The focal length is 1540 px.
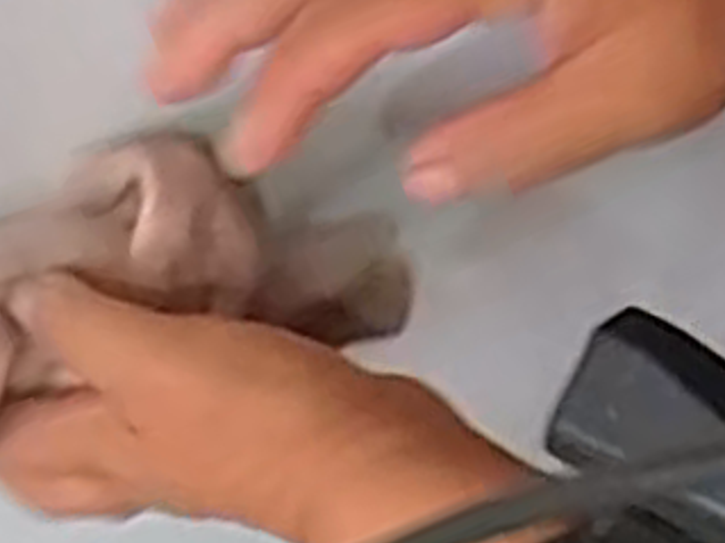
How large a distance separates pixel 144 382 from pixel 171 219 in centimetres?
5.0

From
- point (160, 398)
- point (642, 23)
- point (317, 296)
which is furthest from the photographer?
point (317, 296)

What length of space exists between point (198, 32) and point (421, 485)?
0.365ft

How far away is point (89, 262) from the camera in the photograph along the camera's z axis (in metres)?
0.390

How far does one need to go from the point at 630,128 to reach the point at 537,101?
2.1 centimetres

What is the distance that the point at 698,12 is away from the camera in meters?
0.322

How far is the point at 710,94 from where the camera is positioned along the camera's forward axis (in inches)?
13.16

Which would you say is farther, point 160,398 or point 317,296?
point 317,296

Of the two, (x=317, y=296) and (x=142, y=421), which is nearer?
(x=142, y=421)

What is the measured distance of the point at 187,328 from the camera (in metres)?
0.360

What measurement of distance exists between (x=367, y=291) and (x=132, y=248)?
70 millimetres

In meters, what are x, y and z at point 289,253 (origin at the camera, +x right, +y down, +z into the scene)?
(-0.019, -0.005, 0.414)

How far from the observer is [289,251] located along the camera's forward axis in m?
0.414

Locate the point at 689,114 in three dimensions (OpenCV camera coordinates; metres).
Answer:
(0.071, -0.034, 0.336)

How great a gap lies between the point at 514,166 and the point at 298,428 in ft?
0.251

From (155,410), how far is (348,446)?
4.6 cm

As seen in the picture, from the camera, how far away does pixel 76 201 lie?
403mm

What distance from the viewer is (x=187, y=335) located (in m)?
0.360

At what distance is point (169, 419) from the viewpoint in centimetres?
35.7

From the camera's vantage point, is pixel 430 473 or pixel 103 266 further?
pixel 103 266

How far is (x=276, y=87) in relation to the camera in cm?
32.0

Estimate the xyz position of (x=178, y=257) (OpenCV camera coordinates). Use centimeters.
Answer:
(-4.7, -0.3, 39.5)

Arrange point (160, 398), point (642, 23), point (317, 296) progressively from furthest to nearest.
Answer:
1. point (317, 296)
2. point (160, 398)
3. point (642, 23)
